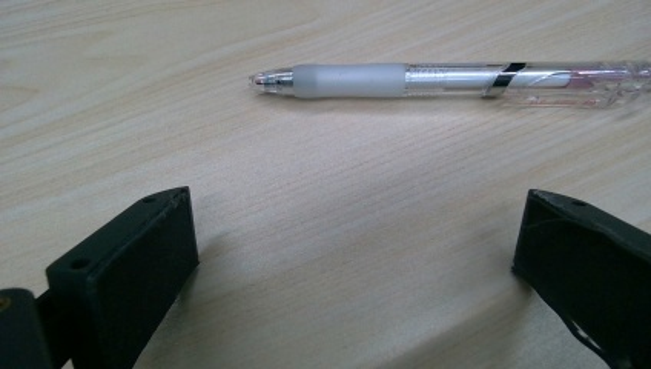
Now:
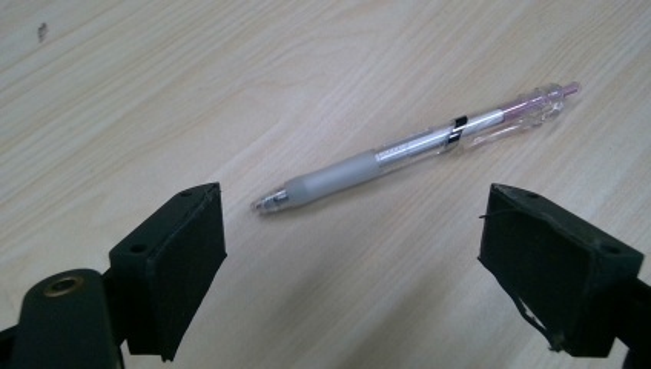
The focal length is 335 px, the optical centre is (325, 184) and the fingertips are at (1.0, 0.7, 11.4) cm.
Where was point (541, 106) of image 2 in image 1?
[620, 81]
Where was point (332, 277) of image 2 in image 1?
[312, 178]
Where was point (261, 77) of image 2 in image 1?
out of view
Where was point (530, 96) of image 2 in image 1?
[613, 66]
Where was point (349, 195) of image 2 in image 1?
[361, 108]
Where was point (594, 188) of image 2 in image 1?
out of view
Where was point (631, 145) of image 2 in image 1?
out of view
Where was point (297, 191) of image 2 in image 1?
[305, 80]
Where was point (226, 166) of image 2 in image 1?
[243, 43]
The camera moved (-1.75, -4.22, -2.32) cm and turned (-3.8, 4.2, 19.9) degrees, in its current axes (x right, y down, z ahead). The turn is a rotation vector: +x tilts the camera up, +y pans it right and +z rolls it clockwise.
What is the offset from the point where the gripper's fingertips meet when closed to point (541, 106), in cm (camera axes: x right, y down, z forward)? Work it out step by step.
Match in image 1: (620, 81)
Lens distortion: small
Without the rotation = (620, 81) rotated by (3.8, -4.2, -19.9) degrees = (534, -26)
Disparity in y = -26 - 106 = -132 px
Pixels from centre = -26 - 184 = -210 px
Depth = (focal length · move down - pixels from centre · move ahead) / disparity = (335 · (-4.22) - (-210) · (-2.32)) / (-132) = (-1413.7 - 487.2) / (-132) = -1900.9 / (-132) = 14.4 cm
Right of the camera = (x - centre x) · depth / focal length = (541 - 325) · 14.4 / 335 = 9.3 cm
Down from the camera = (y - centre y) · depth / focal length = (106 - 184) · 14.4 / 335 = -3.4 cm
Offset = (right, down, depth) - fingertips = (9.3, -3.4, 14.4) - (1.0, 0.7, 11.4) = (8.3, -4.1, 3.0) cm
Is that point where the fingertips would close? no
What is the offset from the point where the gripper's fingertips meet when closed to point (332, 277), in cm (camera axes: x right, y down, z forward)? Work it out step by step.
Match in image 1: (312, 178)
Lens distortion: small
Without the rotation = (312, 178) rotated by (3.8, -4.2, -19.9) degrees = (283, 165)
Disparity in y = 165 - 277 = -112 px
Pixels from centre = 165 - 184 = -19 px
Depth = (focal length · move down - pixels from centre · move ahead) / disparity = (335 · (-4.22) - (-19) · (-2.32)) / (-112) = (-1413.7 - 44.08) / (-112) = -1457.78 / (-112) = 13.0 cm
Right of the camera = (x - centre x) · depth / focal length = (332 - 325) · 13.0 / 335 = 0.3 cm
Down from the camera = (y - centre y) · depth / focal length = (277 - 184) · 13.0 / 335 = 3.6 cm
Offset = (right, down, depth) - fingertips = (0.3, 3.6, 13.0) - (1.0, 0.7, 11.4) = (-0.7, 2.9, 1.6) cm
Is that point where the fingertips would close? no
